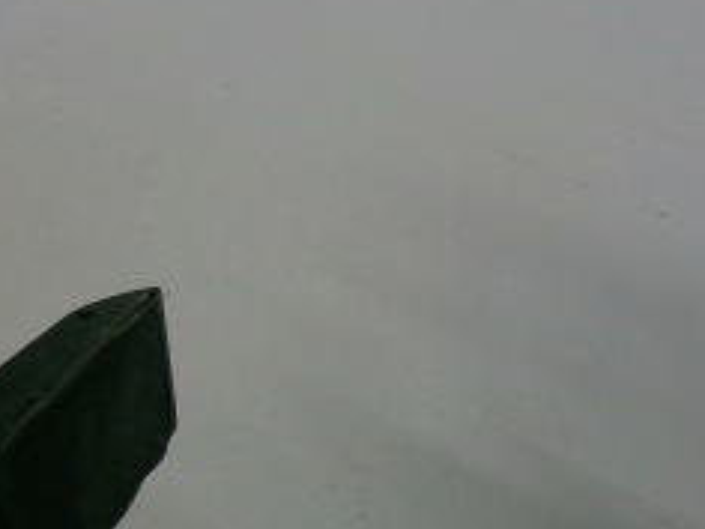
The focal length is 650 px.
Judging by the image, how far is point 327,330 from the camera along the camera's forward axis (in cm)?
16.1

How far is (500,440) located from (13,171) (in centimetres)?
17.5

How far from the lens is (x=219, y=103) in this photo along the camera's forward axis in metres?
0.230

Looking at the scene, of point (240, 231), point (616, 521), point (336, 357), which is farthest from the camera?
point (240, 231)

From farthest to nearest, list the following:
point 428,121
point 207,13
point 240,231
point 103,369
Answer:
1. point 207,13
2. point 428,121
3. point 240,231
4. point 103,369

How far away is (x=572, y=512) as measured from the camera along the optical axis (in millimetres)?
125

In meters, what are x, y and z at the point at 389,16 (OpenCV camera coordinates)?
(0.015, -0.098, 0.255)

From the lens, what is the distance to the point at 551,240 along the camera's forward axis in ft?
0.561

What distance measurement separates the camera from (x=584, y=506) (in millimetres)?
125

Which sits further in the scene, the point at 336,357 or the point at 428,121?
the point at 428,121

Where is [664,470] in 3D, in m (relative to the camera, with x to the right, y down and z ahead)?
(0.064, 0.042, 0.127)

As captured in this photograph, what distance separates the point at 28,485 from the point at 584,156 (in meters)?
0.171

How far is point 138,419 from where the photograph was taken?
0.082m

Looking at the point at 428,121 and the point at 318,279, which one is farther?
the point at 428,121

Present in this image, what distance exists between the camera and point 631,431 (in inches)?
5.25

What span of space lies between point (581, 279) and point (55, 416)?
130mm

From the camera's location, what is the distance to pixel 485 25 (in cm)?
24.4

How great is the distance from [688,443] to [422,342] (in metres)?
0.062

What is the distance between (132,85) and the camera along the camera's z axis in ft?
0.797

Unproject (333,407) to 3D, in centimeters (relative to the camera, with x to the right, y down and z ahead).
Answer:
(-0.4, 3.2, 14.7)

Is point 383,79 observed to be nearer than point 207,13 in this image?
Yes

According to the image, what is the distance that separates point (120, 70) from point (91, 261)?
0.320 feet

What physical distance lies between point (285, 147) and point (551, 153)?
8.3cm
